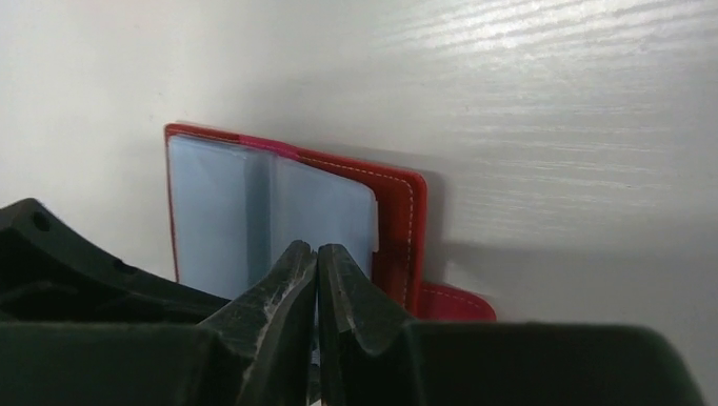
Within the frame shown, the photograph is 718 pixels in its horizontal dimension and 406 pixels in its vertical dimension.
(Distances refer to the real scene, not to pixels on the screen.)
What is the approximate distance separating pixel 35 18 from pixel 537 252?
14.86 inches

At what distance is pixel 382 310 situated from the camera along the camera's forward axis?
0.287 feet

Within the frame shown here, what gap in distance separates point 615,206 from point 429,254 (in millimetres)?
61

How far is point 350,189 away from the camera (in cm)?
16.8

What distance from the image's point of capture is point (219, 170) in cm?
20.5

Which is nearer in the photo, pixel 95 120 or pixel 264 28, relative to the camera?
pixel 264 28

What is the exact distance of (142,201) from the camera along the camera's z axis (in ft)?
0.92

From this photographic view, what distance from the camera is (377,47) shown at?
0.521ft

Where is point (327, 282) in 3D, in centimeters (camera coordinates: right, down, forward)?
(-0.7, 1.9, 10.7)

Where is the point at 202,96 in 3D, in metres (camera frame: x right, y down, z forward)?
(-0.079, -0.054, 0.221)

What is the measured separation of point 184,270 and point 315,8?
154 millimetres

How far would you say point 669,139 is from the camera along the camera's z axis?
0.12 m

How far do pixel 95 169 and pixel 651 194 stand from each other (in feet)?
1.07

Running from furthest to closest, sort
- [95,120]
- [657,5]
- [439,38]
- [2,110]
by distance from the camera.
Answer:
1. [2,110]
2. [95,120]
3. [439,38]
4. [657,5]

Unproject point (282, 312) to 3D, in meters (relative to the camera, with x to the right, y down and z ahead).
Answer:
(-0.014, 0.021, 0.085)

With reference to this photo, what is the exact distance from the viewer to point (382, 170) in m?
0.16

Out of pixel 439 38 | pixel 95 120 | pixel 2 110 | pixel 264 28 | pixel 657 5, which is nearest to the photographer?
pixel 657 5

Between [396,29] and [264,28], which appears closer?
[396,29]

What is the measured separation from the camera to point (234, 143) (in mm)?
208

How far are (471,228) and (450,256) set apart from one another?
0.044 ft

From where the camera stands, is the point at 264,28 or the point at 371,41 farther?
the point at 264,28

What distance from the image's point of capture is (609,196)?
129 millimetres
